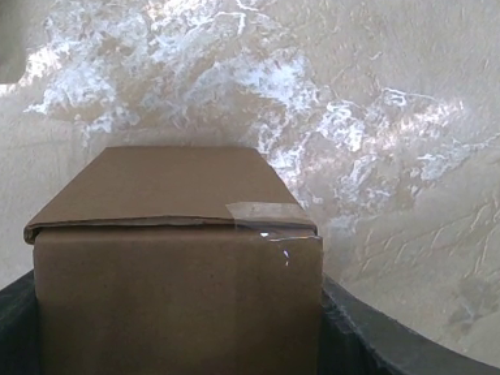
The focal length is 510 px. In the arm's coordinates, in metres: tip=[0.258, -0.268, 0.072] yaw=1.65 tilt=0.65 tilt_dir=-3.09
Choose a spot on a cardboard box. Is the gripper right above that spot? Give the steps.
Cardboard box: at (180, 255)
Going straight down, the gripper lands at: (184, 266)
Offset right in the picture ≈ -0.001 m
Offset up in the picture ≈ 0.017 m
Picture right, in the arm's axes = (cos(yaw), sin(yaw)) = (cos(1.65), sin(1.65)) = (-0.079, 0.997)
Picture up, in the arm's axes = (-sin(yaw), cos(yaw)) = (-0.997, -0.079)
Move = offset right × picture right + offset up × picture up = -0.001 × (-0.079, 0.997) + 0.017 × (-0.997, -0.079) = (-0.017, -0.002) m
Target = tip + move = (0.258, -0.268) + (-0.017, -0.002) = (0.241, -0.270) m
Length of the move = √((-0.017)² + (-0.002)²) = 0.017 m
Lined up (within 0.02 m)? 0.017 < 0.02, so yes
